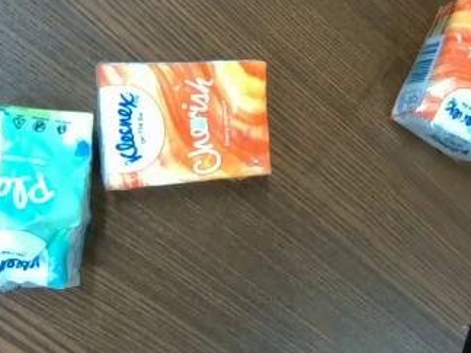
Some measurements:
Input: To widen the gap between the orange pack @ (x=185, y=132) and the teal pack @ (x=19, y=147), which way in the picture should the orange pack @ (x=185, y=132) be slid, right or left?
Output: right
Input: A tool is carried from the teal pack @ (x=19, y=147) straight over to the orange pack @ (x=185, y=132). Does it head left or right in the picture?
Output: right
